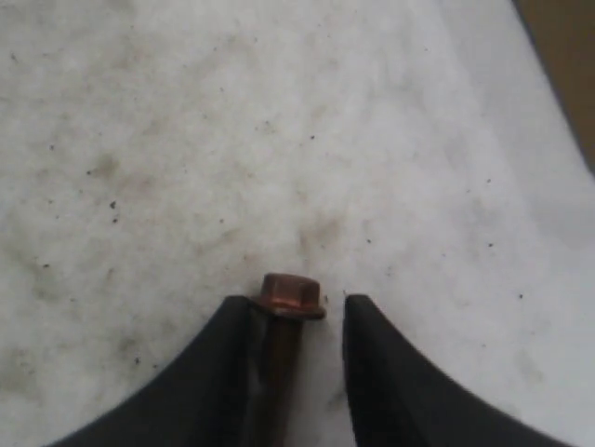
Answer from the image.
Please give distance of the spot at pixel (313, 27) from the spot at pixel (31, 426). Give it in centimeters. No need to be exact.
about 13cm
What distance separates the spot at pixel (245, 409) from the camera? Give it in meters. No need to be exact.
about 0.11m
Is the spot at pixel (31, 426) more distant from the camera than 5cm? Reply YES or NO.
YES
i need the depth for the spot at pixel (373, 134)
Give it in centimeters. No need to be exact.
about 14cm
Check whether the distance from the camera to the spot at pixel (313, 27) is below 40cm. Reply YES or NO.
YES
